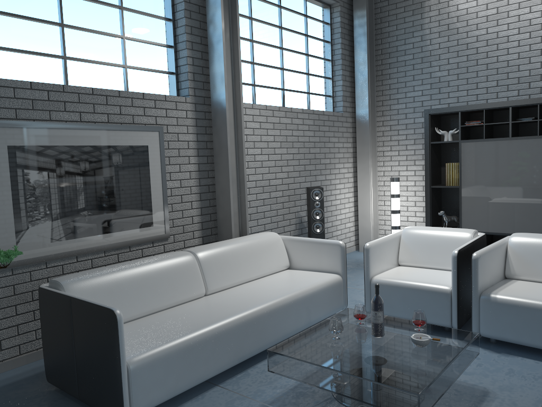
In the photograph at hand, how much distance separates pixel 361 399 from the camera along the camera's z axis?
2315 mm

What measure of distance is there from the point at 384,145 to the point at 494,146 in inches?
68.2

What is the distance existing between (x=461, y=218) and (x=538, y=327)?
8.70ft

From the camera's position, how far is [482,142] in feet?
17.6

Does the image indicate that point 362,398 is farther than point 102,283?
No

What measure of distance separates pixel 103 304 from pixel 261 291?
4.61ft

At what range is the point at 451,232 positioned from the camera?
4099mm

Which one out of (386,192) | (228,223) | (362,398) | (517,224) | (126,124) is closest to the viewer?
(362,398)

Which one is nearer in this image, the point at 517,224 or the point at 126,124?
the point at 126,124

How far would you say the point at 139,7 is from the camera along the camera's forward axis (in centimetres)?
423

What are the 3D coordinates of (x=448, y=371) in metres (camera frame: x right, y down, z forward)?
(0.90, 0.86, 2.39)

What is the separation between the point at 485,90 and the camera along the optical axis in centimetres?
585

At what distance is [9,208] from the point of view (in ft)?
10.6

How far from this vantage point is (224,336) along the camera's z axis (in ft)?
9.60

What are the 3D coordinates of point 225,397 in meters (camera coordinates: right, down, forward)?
(-0.27, 1.14, 2.76)

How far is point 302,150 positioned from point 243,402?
3694mm

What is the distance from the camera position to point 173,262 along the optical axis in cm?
343

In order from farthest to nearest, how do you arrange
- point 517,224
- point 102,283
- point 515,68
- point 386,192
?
point 386,192 > point 515,68 > point 517,224 > point 102,283

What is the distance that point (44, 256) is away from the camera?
11.2ft

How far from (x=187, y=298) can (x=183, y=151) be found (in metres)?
1.56

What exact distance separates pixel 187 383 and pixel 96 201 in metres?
1.72

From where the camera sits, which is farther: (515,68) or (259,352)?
(515,68)

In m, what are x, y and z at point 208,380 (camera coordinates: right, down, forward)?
(-0.40, 1.12, 2.98)
